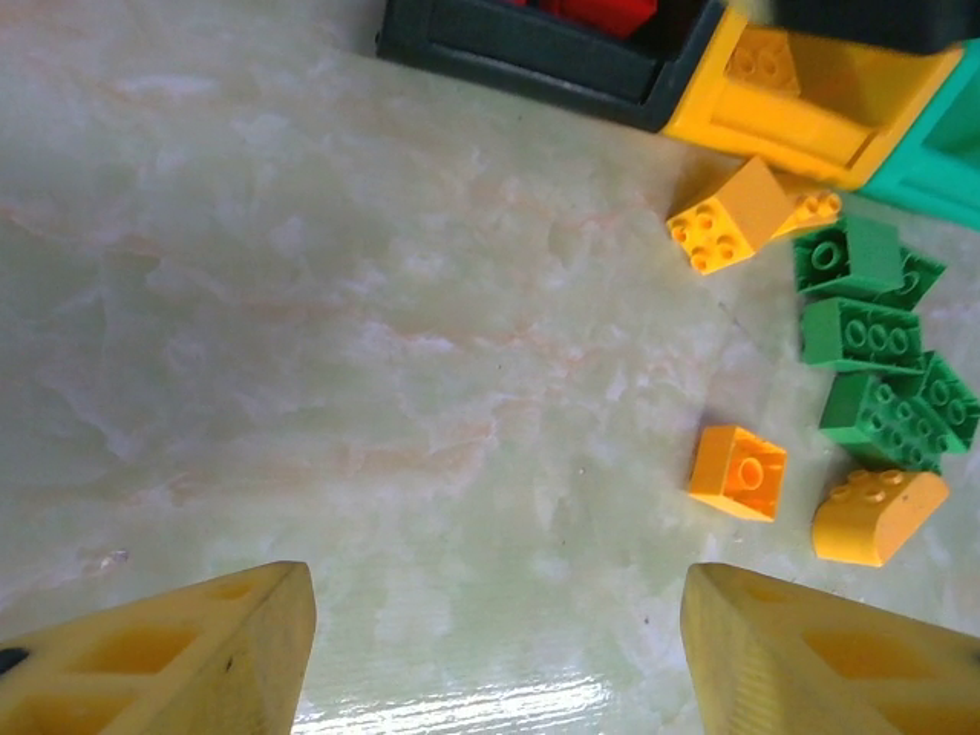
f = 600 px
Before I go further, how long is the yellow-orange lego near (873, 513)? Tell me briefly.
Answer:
5.5 cm end to end.
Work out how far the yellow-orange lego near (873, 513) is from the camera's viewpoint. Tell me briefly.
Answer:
Somewhere near 26.8 cm.
